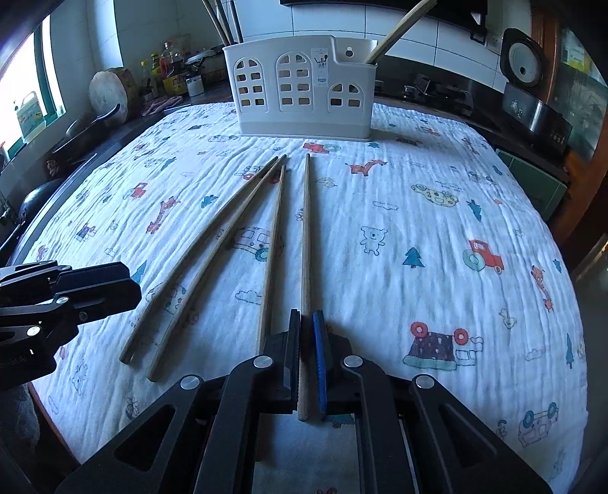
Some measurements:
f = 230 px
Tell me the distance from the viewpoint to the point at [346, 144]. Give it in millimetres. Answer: 266
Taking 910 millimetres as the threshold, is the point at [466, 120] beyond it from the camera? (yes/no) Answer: No
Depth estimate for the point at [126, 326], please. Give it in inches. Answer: 5.0
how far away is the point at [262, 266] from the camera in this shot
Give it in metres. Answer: 0.155
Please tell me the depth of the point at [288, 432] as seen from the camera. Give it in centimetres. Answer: 9.2
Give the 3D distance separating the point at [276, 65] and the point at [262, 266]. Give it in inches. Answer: 9.4
